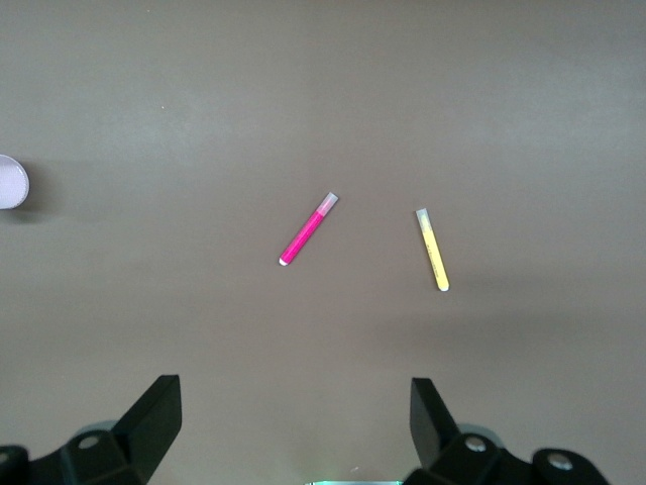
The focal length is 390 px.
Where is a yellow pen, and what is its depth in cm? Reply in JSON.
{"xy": [422, 214], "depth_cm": 59.1}
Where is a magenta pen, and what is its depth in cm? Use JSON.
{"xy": [330, 199], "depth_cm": 58.4}
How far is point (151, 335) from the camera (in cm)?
63.1
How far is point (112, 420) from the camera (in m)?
0.655
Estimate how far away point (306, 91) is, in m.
0.567
